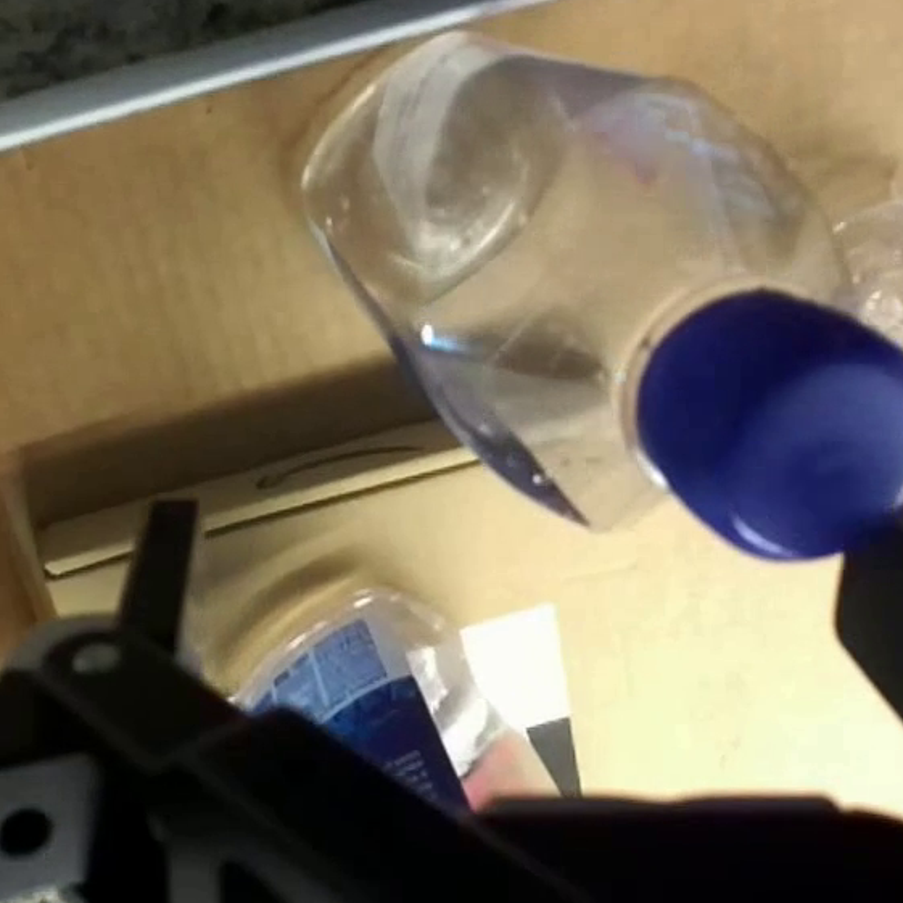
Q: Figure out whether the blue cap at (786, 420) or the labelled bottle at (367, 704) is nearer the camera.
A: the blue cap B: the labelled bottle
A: A: the blue cap
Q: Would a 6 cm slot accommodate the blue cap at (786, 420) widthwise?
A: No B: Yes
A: B: Yes
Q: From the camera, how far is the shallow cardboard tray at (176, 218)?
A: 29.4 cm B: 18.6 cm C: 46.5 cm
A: A: 29.4 cm
